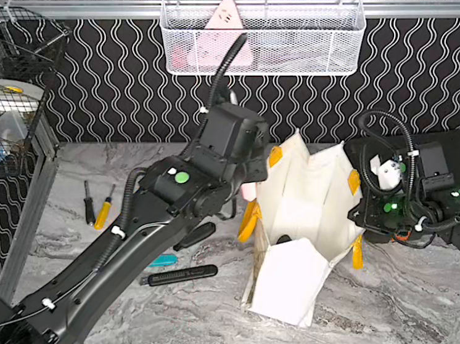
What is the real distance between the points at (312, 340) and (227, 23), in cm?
64.5
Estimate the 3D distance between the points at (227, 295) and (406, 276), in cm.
38.8
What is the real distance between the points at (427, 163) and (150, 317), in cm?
60.4
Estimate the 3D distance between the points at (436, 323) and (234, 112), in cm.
64.9
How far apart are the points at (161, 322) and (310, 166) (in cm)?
43.6
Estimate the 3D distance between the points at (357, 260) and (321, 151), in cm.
22.4
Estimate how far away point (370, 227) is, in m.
0.767
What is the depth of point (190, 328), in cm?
91.6
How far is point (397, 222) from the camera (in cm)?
73.6
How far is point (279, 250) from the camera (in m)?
0.764
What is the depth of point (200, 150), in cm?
56.2
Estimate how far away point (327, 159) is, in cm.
91.7
